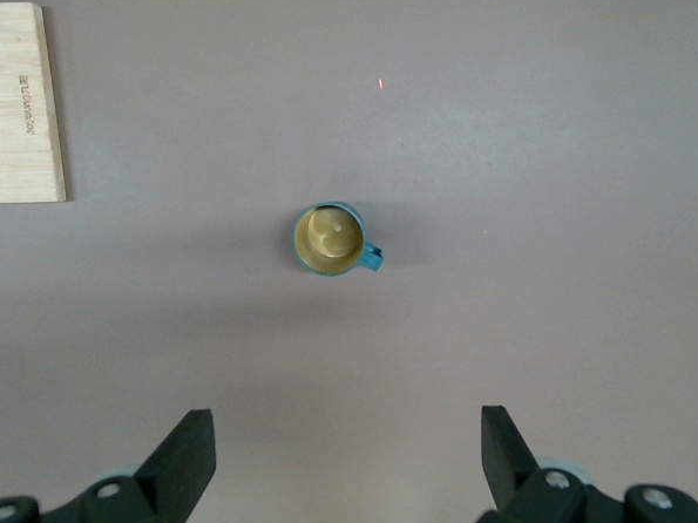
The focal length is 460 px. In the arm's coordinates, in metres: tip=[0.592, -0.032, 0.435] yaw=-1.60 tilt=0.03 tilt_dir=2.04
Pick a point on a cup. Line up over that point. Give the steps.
Cup: at (330, 239)
Where the gripper would land: (375, 259)
Error right in the image ≈ -0.060 m
Error up in the image ≈ 0.017 m
Image right, in the arm's axes = (cos(yaw), sin(yaw)) = (cos(-1.60), sin(-1.60)) = (-0.029, -1.000)
Image up, in the arm's axes = (-sin(yaw), cos(yaw)) = (1.000, -0.029)
Move = error right × image right + error up × image up = -0.060 × (-0.029, -1.000) + 0.017 × (1.000, -0.029) = (0.019, 0.060) m
Target = tip + move = (0.592, -0.032) + (0.019, 0.060) = (0.611, 0.028) m
Distance to move = √(0.019² + 0.060²) = 0.063 m
Lined up already (within 0.02 m)? 0.063 ≥ 0.02, so no
